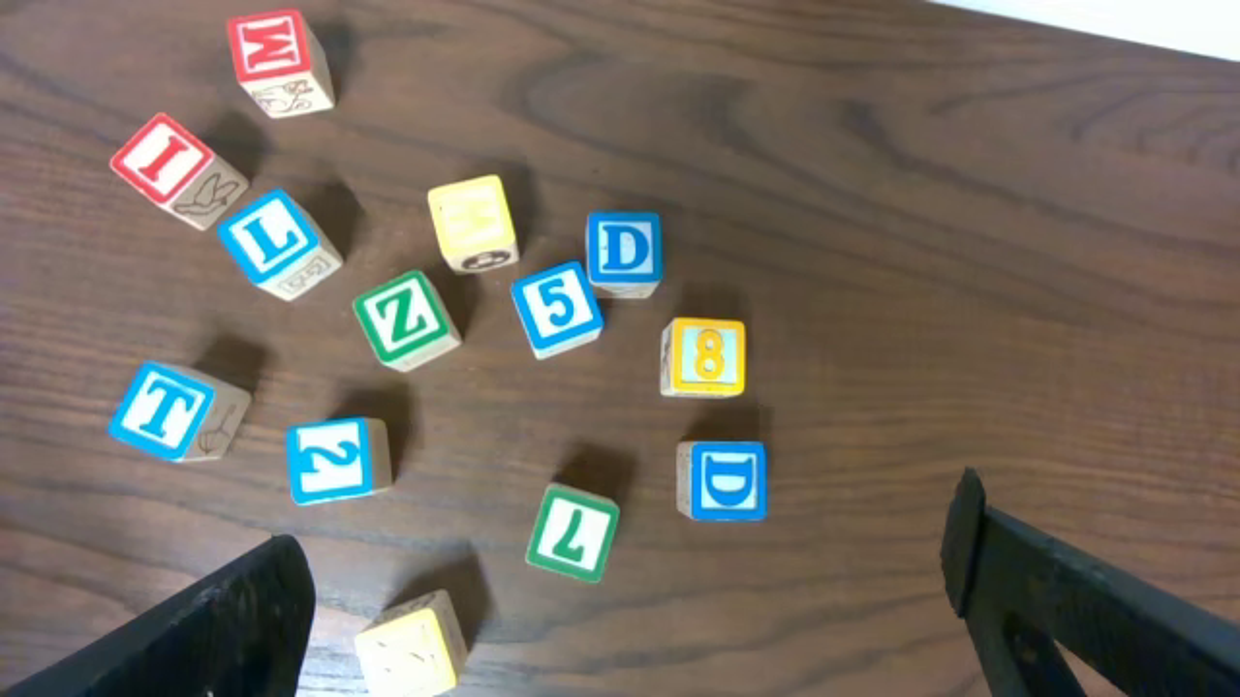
Which of the image's two halves, right or left, should you print if you want the block at (165, 163) in the print? left
Suppose the robot is aiming for the green-edged cube at (578, 515) but is positioned above the block at (165, 163) by mistake. To fix this, should it move right or left? right
